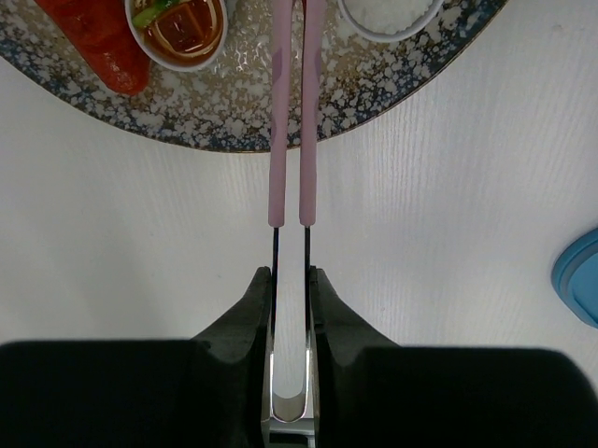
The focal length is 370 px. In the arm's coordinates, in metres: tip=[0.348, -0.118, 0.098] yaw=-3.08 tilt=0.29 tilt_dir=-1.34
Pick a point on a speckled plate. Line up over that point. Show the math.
Speckled plate: pixel (215, 109)
Where the gripper would land: (304, 182)
Gap right in the picture ≈ -0.046 m
Gap up in the picture ≈ 0.046 m
Picture right, in the arm's axes = (cos(yaw), sin(yaw)) = (cos(-3.08), sin(-3.08)) = (-0.998, -0.062)
Picture up, in the arm's axes = (-sin(yaw), cos(yaw)) = (0.062, -0.998)
Move = gap right × picture right + gap up × picture up = -0.046 × (-0.998, -0.062) + 0.046 × (0.062, -0.998) = (0.049, -0.043) m
Target = tip + move = (0.348, -0.118) + (0.049, -0.043) = (0.397, -0.161) m
Distance to move = √(0.049² + (-0.043)²) = 0.065 m
Lined up before moving (within 0.02 m)? 0.065 ≥ 0.02, so no
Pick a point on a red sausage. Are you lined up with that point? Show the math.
Red sausage: pixel (94, 25)
Where the gripper would land: (304, 182)
Gap right in the picture ≈ -0.087 m
Gap up in the picture ≈ 0.086 m
Picture right, in the arm's axes = (cos(yaw), sin(yaw)) = (cos(-3.08), sin(-3.08)) = (-0.998, -0.062)
Picture up, in the arm's axes = (-sin(yaw), cos(yaw)) = (0.062, -0.998)
Move = gap right × picture right + gap up × picture up = -0.087 × (-0.998, -0.062) + 0.086 × (0.062, -0.998) = (0.092, -0.080) m
Target = tip + move = (0.348, -0.118) + (0.092, -0.080) = (0.440, -0.198) m
Distance to move = √(0.092² + (-0.080)²) = 0.122 m
Lined up (within 0.02 m)? 0.122 ≥ 0.02, so no
